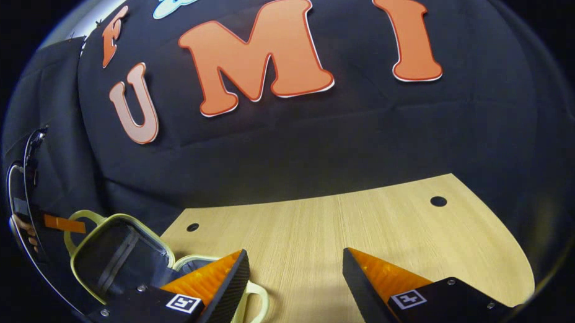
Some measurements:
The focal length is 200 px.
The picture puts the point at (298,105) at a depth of 18.4 in.
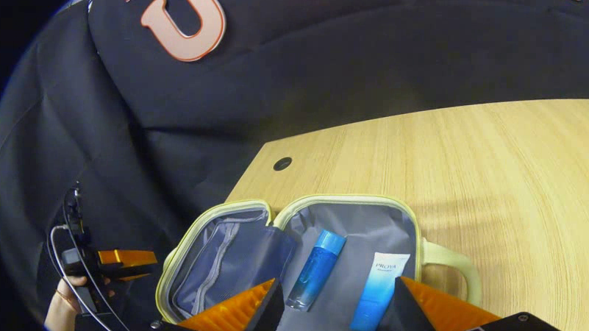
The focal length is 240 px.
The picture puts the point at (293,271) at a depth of 12.4 in.
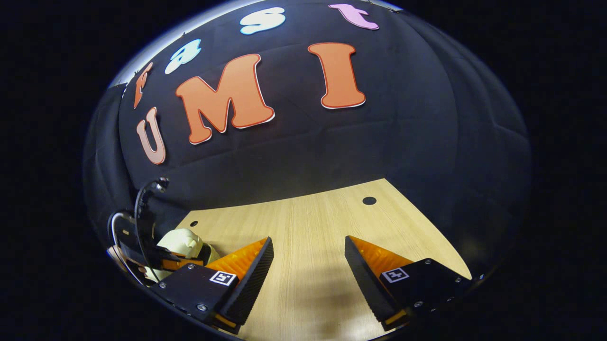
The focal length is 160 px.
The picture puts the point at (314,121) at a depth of 18.4 in.
